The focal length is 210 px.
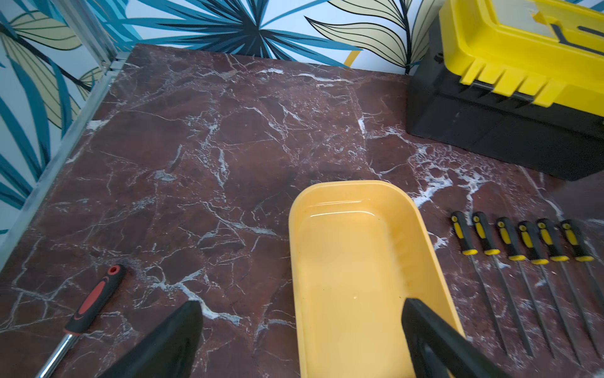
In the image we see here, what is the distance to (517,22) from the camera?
268mm

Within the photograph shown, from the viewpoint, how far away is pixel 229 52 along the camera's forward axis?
0.457 m

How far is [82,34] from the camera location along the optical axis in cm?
39.7

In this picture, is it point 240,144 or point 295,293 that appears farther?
point 240,144

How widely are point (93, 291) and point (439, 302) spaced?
0.380 metres

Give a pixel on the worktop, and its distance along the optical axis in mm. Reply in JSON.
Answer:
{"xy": [229, 146], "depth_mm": 352}

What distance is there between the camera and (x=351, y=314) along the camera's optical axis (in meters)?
0.260

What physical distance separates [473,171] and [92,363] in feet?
1.956

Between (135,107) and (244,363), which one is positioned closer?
(244,363)

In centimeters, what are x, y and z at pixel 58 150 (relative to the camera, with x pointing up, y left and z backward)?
(6.1, 42.5, -36.8)

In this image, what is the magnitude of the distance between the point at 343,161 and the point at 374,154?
6.1 centimetres

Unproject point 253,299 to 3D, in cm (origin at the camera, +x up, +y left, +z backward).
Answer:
(-12.7, 5.9, -25.8)

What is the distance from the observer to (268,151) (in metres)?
0.357

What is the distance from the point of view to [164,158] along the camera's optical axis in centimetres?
32.9

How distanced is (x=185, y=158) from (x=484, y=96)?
449 millimetres

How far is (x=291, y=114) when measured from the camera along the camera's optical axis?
1.312 ft

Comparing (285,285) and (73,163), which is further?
(73,163)

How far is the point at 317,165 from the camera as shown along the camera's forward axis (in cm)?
35.6
